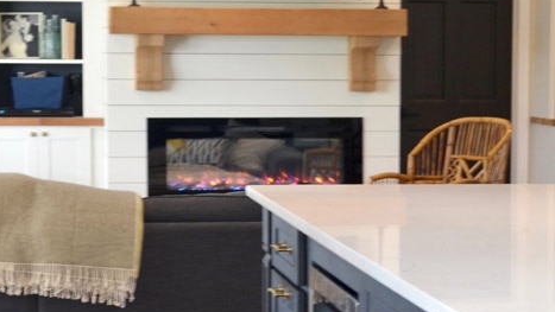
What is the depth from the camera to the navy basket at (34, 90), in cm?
868.8
